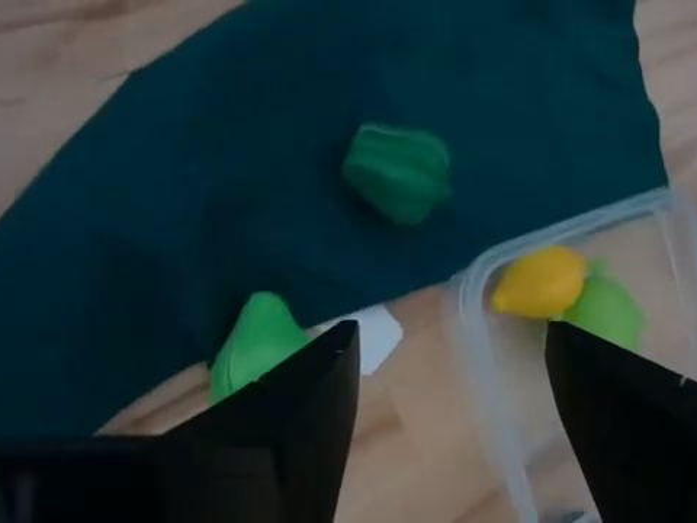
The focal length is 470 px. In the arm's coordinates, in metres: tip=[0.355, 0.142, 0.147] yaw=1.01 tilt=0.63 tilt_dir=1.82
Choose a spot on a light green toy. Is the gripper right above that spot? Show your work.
Light green toy: pixel (266, 339)
Going straight down, the gripper lands at: (304, 327)
Gap right in the image ≈ -0.023 m
Gap up in the image ≈ -0.004 m
Image right, in the arm's axes = (cos(yaw), sin(yaw)) = (cos(1.01), sin(1.01)) = (0.532, 0.847)
Image up, in the arm's axes = (-sin(yaw), cos(yaw)) = (-0.847, 0.532)
Move = gap right × image right + gap up × image up = -0.023 × (0.532, 0.847) + (-0.004) × (-0.847, 0.532) = (-0.009, -0.022) m
Target = tip + move = (0.355, 0.142) + (-0.009, -0.022) = (0.346, 0.120) m
Distance to move = √((-0.009)² + (-0.022)²) = 0.024 m
Lined up (within 0.02 m)? 0.024 ≥ 0.02, so no
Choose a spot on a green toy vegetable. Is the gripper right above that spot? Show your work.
Green toy vegetable: pixel (395, 169)
Going straight down, the gripper lands at: (304, 327)
Gap right in the image ≈ 0.034 m
Gap up in the image ≈ 0.077 m
Image right, in the arm's axes = (cos(yaw), sin(yaw)) = (cos(1.01), sin(1.01)) = (0.532, 0.847)
Image up, in the arm's axes = (-sin(yaw), cos(yaw)) = (-0.847, 0.532)
Move = gap right × image right + gap up × image up = 0.034 × (0.532, 0.847) + 0.077 × (-0.847, 0.532) = (-0.047, 0.070) m
Target = tip + move = (0.355, 0.142) + (-0.047, 0.070) = (0.308, 0.212) m
Distance to move = √((-0.047)² + 0.070²) = 0.084 m
Lined up (within 0.02 m)? 0.084 ≥ 0.02, so no
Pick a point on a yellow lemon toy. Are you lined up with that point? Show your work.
Yellow lemon toy: pixel (540, 288)
Going straight down, the gripper lands at: (304, 327)
Gap right in the image ≈ 0.125 m
Gap up in the image ≈ 0.021 m
Image right, in the arm's axes = (cos(yaw), sin(yaw)) = (cos(1.01), sin(1.01)) = (0.532, 0.847)
Image up, in the arm's axes = (-sin(yaw), cos(yaw)) = (-0.847, 0.532)
Move = gap right × image right + gap up × image up = 0.125 × (0.532, 0.847) + 0.021 × (-0.847, 0.532) = (0.049, 0.117) m
Target = tip + move = (0.355, 0.142) + (0.049, 0.117) = (0.404, 0.259) m
Distance to move = √(0.049² + 0.117²) = 0.127 m
Lined up (within 0.02 m)? 0.127 ≥ 0.02, so no
